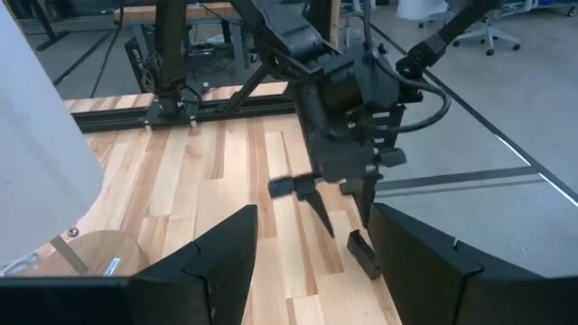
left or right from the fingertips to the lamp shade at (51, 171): Left
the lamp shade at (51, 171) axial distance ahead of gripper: 134 mm
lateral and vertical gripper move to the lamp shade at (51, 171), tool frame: 216 mm to the left, 34 mm down
